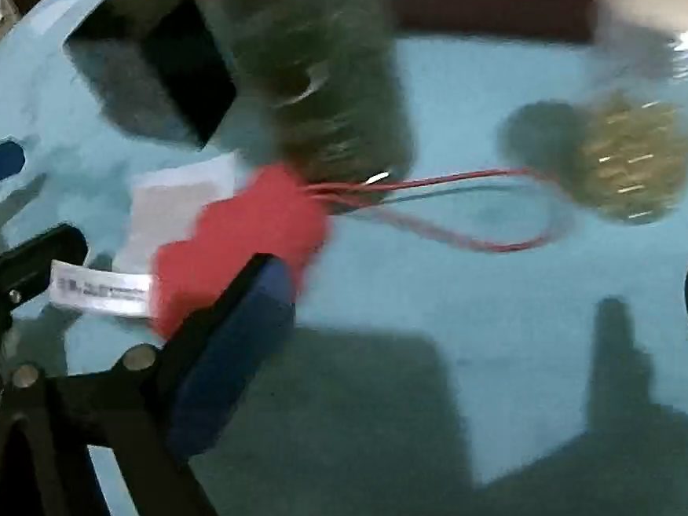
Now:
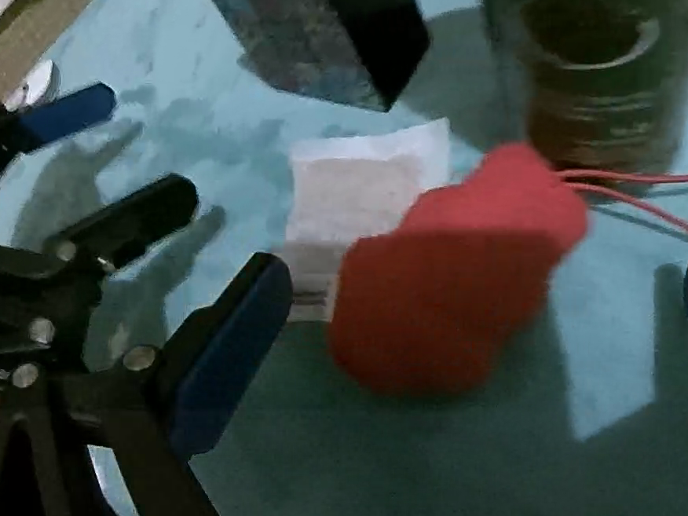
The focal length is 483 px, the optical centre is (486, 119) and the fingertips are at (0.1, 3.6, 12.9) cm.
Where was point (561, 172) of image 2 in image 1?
[306, 186]
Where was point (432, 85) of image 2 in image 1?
[236, 124]
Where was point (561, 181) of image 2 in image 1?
[303, 193]
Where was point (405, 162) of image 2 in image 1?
[204, 186]
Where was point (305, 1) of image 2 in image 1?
[133, 65]
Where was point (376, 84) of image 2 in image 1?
[194, 126]
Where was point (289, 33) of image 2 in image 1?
[127, 89]
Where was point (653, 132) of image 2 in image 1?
[358, 149]
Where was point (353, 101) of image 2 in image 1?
[178, 141]
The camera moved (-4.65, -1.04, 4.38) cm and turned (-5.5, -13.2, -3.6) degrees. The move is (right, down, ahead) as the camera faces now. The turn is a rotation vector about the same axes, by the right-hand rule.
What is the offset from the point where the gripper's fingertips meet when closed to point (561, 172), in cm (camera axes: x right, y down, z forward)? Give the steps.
Match in image 1: (306, 186)
Lens distortion: too large to triangulate
Estimated depth ≈ 13.0 cm
Right of the camera = (x − centre x) × depth ÷ focal length = (561 − 486) × 13.0 ÷ 483 = 2.0 cm
Down from the camera = (y − centre y) × depth ÷ focal length = (172 − 119) × 13.0 ÷ 483 = 1.4 cm
Offset = (right, down, depth) − fingertips = (2.0, 1.4, 13.0) − (0.1, 3.6, 12.9) = (1.9, -2.2, 0.1) cm
If I closed now, would that point be between the fingertips? no
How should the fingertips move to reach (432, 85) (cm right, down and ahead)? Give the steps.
Match in image 1: (236, 124)
Lens distortion: too large to triangulate
Estimated depth ≈ 18.3 cm
Right of the camera = (x − centre x) × depth ÷ focal length = (432 − 486) × 18.3 ÷ 483 = -2.0 cm
Down from the camera = (y − centre y) × depth ÷ focal length = (85 − 119) × 18.3 ÷ 483 = -1.3 cm
Offset = (right, down, depth) − fingertips = (-2.0, -1.3, 18.3) − (0.1, 3.6, 12.9) = (-2.1, -4.9, 5.4) cm
If I closed now, would that point be between the fingertips? no
